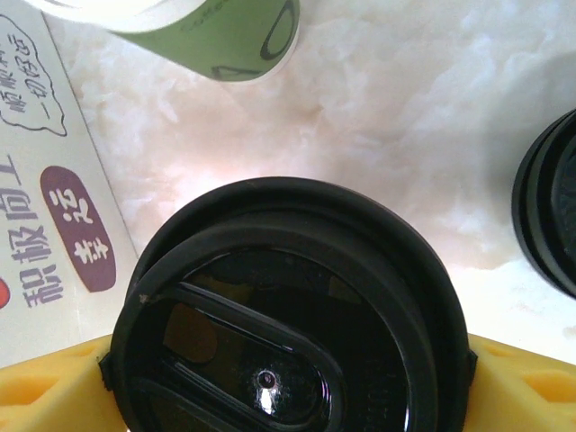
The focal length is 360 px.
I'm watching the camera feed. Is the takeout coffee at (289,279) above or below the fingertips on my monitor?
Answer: The takeout coffee at (289,279) appears above the fingertips in the picture.
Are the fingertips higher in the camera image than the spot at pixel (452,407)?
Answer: Yes.
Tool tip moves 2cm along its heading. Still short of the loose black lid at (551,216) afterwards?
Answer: yes
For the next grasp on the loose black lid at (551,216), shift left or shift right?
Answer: Right.
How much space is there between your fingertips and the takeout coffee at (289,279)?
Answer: It measures 31mm.
